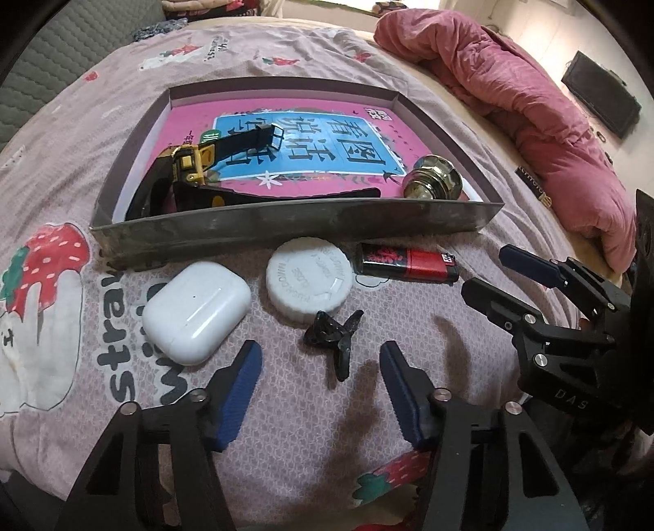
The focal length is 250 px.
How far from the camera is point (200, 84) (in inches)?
7.86

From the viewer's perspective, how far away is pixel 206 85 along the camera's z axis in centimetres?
20.4

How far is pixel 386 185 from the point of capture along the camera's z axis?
0.628 feet

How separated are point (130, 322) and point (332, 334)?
11.3cm

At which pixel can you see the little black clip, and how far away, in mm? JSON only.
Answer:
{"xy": [332, 335], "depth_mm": 127}

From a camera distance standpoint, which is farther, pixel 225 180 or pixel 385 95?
pixel 385 95

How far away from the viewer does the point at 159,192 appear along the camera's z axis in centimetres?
12.5

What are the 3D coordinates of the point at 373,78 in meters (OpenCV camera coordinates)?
(0.104, -0.418, 0.391)

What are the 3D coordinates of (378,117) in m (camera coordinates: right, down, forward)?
(0.069, -0.204, 0.263)

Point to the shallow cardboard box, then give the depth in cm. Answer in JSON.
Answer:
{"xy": [285, 230], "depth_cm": 14.1}

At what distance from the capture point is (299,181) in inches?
6.81

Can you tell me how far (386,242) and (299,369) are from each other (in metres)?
0.11

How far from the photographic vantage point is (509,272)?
0.632 feet

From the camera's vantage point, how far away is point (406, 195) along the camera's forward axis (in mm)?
170

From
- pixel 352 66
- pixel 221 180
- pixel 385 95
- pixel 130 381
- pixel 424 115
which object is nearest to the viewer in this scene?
pixel 130 381

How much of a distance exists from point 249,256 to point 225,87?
0.23m

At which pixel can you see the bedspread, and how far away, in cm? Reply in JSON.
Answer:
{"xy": [285, 428], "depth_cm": 11.0}

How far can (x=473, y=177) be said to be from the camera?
0.662 feet

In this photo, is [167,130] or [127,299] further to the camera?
[167,130]

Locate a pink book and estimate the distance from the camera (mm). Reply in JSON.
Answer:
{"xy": [327, 134], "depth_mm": 215}

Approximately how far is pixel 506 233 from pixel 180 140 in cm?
32.5
